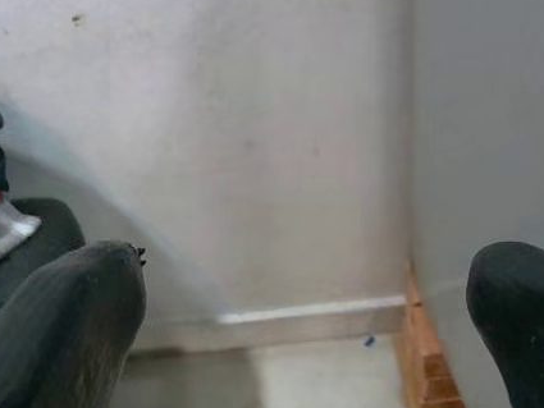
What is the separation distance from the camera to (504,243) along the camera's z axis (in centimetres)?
9.6

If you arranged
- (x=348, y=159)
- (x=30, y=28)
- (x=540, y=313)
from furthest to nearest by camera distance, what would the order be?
1. (x=348, y=159)
2. (x=30, y=28)
3. (x=540, y=313)

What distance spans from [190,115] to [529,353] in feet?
2.286

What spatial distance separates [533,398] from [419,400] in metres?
0.807

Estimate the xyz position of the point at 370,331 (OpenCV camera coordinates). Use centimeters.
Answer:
(18.6, 24.4, 97.8)

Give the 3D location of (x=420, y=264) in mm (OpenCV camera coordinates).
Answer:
(224, 92, 786)

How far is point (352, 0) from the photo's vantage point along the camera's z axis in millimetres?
656

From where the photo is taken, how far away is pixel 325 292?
935mm

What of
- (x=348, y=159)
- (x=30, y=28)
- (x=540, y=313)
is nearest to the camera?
(x=540, y=313)

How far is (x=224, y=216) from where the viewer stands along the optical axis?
84.1 cm

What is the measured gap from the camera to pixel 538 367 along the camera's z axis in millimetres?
78

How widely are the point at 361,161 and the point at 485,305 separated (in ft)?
2.337

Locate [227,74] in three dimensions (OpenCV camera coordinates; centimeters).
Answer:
(-6.1, -17.2, 70.9)

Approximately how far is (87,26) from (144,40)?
0.070 meters

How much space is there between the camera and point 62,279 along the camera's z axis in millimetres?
74

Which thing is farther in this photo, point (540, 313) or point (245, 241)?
point (245, 241)

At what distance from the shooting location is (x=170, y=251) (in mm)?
876

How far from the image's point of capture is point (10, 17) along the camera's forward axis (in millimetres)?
659

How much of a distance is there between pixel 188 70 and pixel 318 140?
20.7 centimetres

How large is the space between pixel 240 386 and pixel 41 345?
3.088 ft

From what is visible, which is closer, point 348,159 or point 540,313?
point 540,313

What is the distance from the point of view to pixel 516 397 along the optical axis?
0.287 ft
